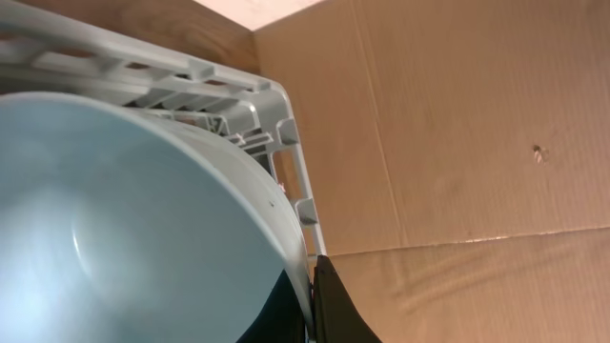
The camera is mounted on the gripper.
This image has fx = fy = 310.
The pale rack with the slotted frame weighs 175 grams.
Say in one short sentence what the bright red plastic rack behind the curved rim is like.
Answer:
The plastic rack is not bright red; it is light grey or white, with an open, slotted frame.
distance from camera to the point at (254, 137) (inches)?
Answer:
14.2
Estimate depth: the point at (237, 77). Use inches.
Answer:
10.7
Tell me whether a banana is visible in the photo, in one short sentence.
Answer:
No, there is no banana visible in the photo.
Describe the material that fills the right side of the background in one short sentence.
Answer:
The right side of the background is brown and looks like cardboard.
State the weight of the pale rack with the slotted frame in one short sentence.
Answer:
The pale rack with the slotted frame weighs 175 grams.
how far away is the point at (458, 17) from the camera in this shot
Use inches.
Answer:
16.2
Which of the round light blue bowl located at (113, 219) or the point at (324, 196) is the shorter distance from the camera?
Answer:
round light blue bowl located at (113, 219)
